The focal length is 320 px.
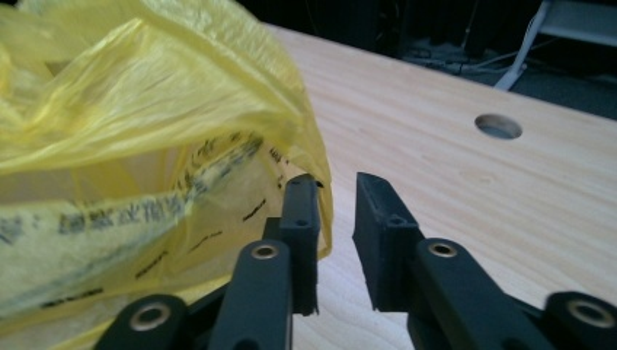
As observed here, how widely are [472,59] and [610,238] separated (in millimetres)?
1948

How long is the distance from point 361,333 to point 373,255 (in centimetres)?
14.6

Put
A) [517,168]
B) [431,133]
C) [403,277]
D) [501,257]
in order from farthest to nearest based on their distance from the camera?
1. [431,133]
2. [517,168]
3. [501,257]
4. [403,277]

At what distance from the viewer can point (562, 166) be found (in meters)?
0.309

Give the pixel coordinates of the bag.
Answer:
[146,168]

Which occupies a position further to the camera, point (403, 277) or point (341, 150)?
point (341, 150)

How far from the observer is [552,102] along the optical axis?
1.545 metres

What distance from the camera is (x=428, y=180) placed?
0.985ft

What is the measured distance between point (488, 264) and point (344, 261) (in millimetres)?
108

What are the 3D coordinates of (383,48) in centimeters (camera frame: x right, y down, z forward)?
(41.6, -69.2, 173.6)

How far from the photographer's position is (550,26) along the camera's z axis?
1.513 metres

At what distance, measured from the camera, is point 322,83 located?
43.6 centimetres

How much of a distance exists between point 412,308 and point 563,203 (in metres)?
0.283

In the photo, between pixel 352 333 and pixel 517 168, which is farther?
pixel 517 168

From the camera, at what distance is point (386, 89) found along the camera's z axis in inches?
16.53

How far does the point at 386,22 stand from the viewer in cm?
167.7

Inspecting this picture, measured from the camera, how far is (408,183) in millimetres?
298

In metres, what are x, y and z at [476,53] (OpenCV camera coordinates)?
(1.024, -0.737, 1.908)
